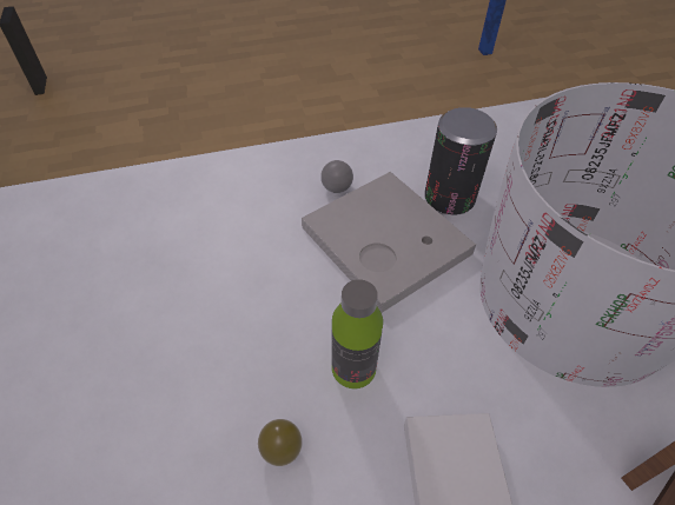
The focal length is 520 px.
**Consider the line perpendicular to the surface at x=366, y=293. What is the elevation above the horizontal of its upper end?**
90°.

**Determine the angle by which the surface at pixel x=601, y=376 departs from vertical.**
6°.

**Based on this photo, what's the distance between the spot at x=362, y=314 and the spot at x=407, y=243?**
8 inches.

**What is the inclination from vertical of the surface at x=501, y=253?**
4°.

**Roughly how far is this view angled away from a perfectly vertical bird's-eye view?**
39°.

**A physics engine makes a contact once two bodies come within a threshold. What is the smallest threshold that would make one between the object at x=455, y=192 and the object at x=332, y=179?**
4 inches.

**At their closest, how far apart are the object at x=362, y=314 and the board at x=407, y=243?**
2 inches.

